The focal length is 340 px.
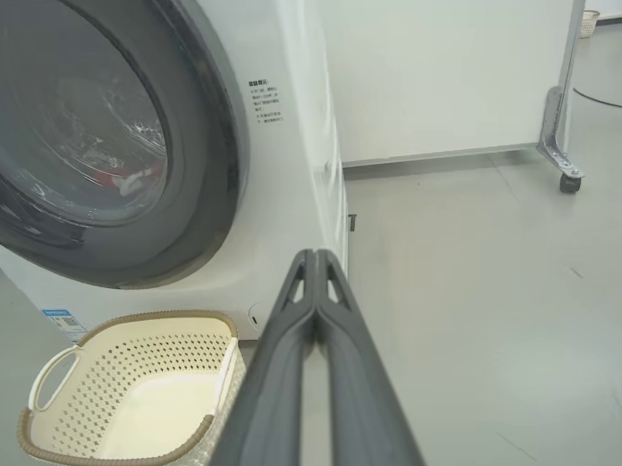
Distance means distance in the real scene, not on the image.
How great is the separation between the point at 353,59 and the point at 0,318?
1.126 m

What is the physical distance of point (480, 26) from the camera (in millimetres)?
776

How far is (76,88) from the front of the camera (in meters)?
0.409

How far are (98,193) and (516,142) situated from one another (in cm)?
98.1

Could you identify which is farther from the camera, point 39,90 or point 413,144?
point 413,144

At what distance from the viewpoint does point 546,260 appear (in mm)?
644

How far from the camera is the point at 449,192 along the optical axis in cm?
93.5

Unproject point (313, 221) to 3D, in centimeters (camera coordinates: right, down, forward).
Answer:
(0.3, -1.5, 42.2)

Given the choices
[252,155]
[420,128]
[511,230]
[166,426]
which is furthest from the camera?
[420,128]

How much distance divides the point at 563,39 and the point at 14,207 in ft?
3.643

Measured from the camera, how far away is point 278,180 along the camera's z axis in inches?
15.50

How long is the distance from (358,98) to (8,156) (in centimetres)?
74.9

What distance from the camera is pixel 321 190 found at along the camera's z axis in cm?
44.7

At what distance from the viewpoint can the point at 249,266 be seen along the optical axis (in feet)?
1.556

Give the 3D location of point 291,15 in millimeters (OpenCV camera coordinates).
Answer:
(-19, -214, 339)

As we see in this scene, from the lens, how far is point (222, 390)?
1.290 ft

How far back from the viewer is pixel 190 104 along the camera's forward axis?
0.329 metres

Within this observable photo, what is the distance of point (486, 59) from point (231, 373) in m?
0.877

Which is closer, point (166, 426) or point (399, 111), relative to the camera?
point (166, 426)

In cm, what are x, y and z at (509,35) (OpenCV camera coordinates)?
(44.8, -44.8, 77.7)

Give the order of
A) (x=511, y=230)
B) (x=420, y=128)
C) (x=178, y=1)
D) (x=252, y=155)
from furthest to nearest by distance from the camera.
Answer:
1. (x=420, y=128)
2. (x=511, y=230)
3. (x=252, y=155)
4. (x=178, y=1)

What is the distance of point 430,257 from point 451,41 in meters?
0.508

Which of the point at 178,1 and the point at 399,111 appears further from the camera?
the point at 399,111
